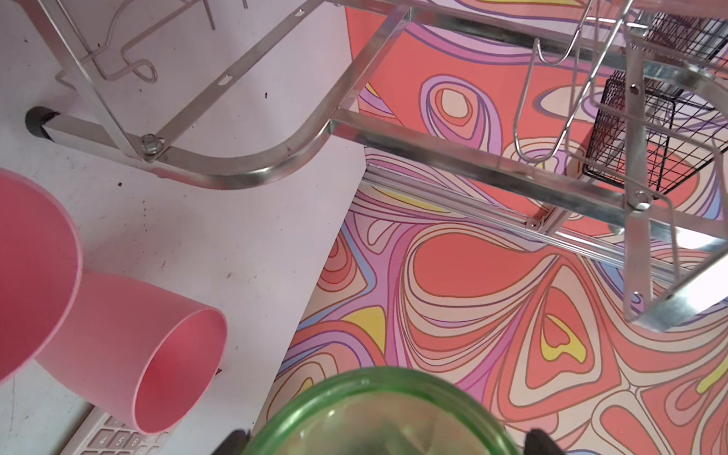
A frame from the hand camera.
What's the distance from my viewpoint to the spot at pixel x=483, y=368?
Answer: About 718 mm.
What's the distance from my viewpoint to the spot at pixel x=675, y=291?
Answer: About 120 mm.
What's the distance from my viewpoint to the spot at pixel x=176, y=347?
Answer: About 272 mm.
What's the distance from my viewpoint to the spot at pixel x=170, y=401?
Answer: About 253 mm.
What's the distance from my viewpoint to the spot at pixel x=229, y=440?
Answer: About 88 mm.
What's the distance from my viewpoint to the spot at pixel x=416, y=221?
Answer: About 881 mm.
